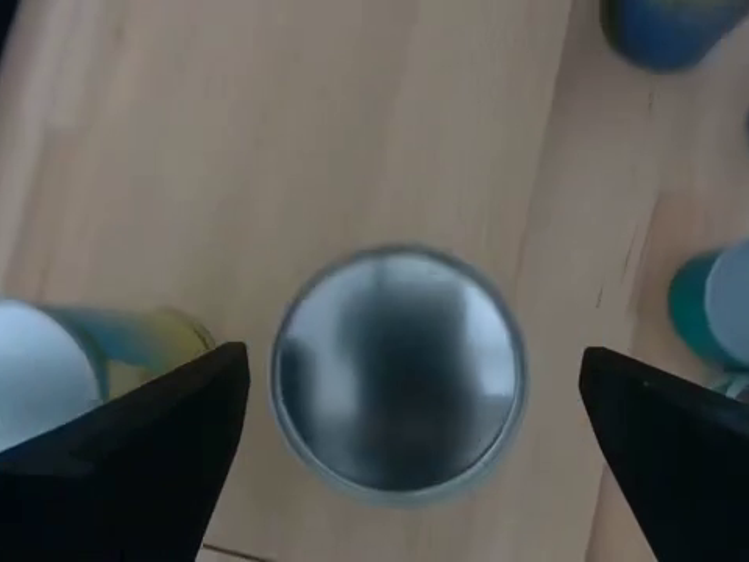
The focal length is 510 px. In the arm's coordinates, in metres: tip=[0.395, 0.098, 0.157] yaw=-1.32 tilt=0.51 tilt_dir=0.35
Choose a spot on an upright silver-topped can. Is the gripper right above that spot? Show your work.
Upright silver-topped can: pixel (397, 389)
Going straight down, the gripper lands at: (425, 373)
Gap right in the image ≈ -0.007 m
Gap up in the image ≈ -0.003 m
Image right, in the arm's axes = (cos(yaw), sin(yaw)) = (cos(-1.32), sin(-1.32)) = (0.248, -0.969)
Image up, in the arm's axes = (-sin(yaw), cos(yaw)) = (0.969, 0.248)
Move = gap right × image right + gap up × image up = -0.007 × (0.248, -0.969) + (-0.003) × (0.969, 0.248) = (-0.005, 0.006) m
Goal = tip + move = (0.395, 0.098) + (-0.005, 0.006) = (0.390, 0.104) m
Length of the move = √((-0.005)² + 0.006²) = 0.008 m
Lined up (within 0.02 m)? 0.008 < 0.02, so yes
